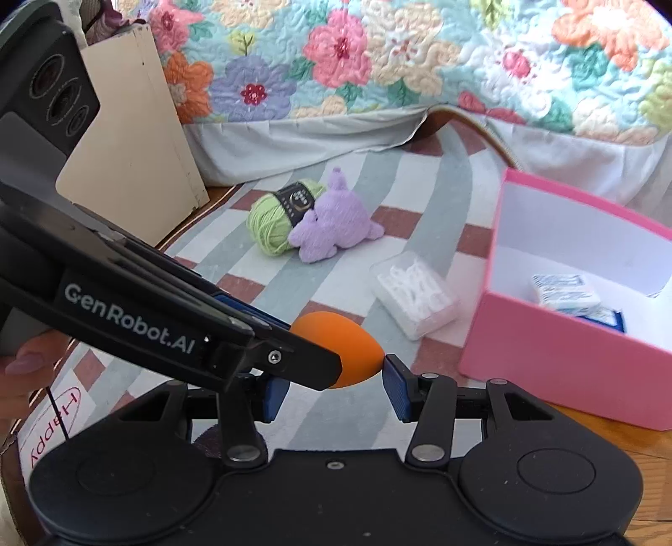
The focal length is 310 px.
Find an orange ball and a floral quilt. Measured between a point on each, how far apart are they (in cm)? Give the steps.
Orange ball: at (334, 332), depth ≈ 14.1 cm
Floral quilt: at (232, 67), depth ≈ 43.3 cm
Gap across the image ≈ 46.1 cm
Depth gap = 43.3 - 14.1 = 29.2 cm
Total distance = √(gap across the image² + depth gap²) = √(46.1² + 29.2²) = 54.6 cm
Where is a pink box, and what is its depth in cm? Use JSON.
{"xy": [582, 364], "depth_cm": 17.1}
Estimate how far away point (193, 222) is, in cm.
52.5
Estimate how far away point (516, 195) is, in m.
0.30
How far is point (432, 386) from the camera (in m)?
0.09
